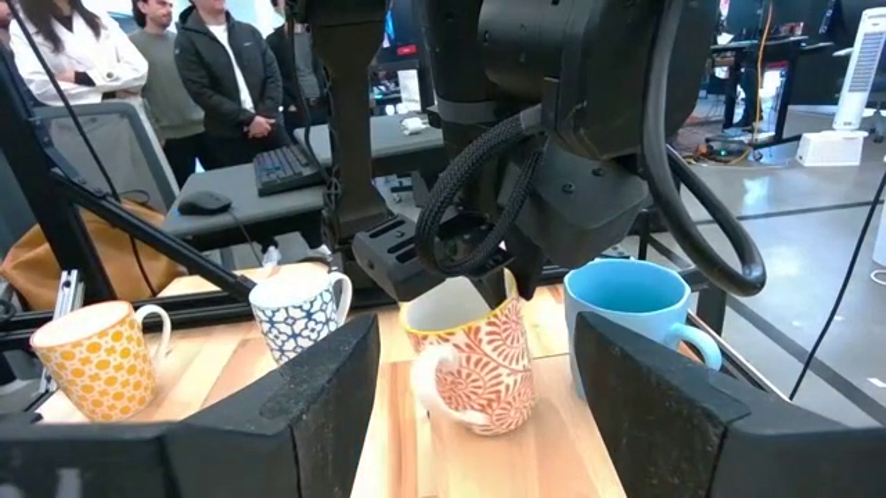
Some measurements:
Which direction, right or left as seen in the image, should the grey-patterned mug seen at (299, 313) be nudged to get it closer to the patterned mug seen at (472, 368)? Return JSON. -> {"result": "right"}
If you stood behind the lens, would the white handle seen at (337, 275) be on your right compared to the patterned mug seen at (472, 368)? Return JSON. -> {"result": "no"}
Within the frame, could more equal-width items be lined up side by side to the right of the grey-patterned mug seen at (299, 313) than to its left? Return JSON. -> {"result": "yes"}
If the items were numbered upward starting from the bottom of the picture, which of the patterned mug seen at (472, 368) or the white handle gets the smaller number? Return JSON. -> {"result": "the patterned mug"}
